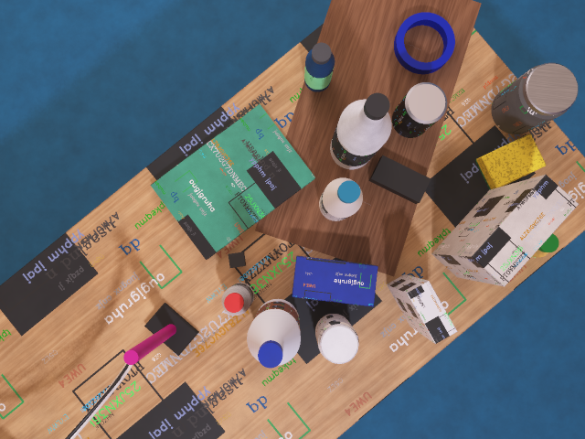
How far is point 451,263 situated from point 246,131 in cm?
41.4

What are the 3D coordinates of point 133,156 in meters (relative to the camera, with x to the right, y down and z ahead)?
(-0.475, -0.187, 1.635)

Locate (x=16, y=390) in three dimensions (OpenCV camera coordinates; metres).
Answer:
(-0.480, 0.298, 0.951)

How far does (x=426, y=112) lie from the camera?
2.787ft

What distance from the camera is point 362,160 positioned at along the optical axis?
34.10 inches

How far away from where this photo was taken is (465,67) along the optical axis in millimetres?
977

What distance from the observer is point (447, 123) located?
97.2 centimetres

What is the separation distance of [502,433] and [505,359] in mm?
212

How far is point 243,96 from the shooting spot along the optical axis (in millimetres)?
975

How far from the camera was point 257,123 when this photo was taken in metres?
0.95

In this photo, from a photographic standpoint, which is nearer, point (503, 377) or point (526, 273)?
point (526, 273)

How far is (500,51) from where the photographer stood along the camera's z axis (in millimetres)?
1649

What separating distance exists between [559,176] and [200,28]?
44.64 inches

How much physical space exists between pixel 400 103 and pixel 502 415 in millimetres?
1126

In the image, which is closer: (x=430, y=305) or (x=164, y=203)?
(x=430, y=305)

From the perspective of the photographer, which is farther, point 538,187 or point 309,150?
point 309,150

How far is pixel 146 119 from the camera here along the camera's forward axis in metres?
1.64
